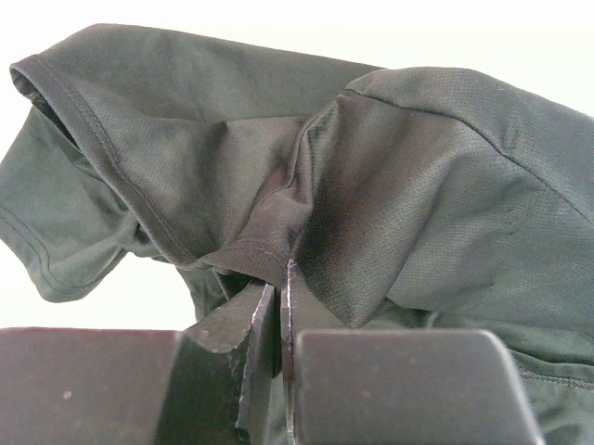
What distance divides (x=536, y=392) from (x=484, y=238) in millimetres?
181

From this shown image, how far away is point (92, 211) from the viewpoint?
0.256 metres

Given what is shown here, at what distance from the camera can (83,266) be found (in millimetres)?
252

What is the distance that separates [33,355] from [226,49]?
0.223 metres

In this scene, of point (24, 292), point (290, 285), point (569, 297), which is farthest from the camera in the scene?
point (24, 292)

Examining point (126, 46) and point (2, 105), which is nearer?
point (126, 46)

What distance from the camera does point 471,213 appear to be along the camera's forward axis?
188 mm

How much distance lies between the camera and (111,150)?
0.618ft

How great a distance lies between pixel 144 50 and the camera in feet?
0.682

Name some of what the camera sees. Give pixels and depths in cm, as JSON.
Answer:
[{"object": "t-shirt", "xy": [418, 185], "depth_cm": 17.1}]

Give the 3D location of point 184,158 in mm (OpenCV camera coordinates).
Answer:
(-63, -39, 203)

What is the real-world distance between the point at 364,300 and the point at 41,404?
0.154m

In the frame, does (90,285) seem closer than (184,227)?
No

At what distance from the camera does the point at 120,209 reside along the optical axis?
0.815ft

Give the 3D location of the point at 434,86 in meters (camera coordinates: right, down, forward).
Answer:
(0.068, -0.070, 0.178)

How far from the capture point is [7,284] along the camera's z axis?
0.285m

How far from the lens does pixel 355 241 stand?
177 millimetres

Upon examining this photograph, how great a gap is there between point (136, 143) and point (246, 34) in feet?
0.360
